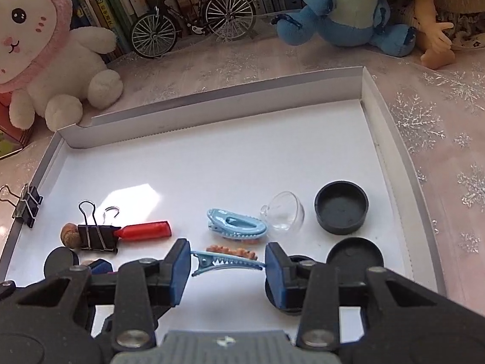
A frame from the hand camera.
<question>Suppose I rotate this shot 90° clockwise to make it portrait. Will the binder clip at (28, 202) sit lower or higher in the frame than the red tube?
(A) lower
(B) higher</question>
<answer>B</answer>
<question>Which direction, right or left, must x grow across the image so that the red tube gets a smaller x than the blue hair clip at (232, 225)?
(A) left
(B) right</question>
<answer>B</answer>
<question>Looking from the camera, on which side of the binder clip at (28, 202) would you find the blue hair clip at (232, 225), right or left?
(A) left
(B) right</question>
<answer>B</answer>
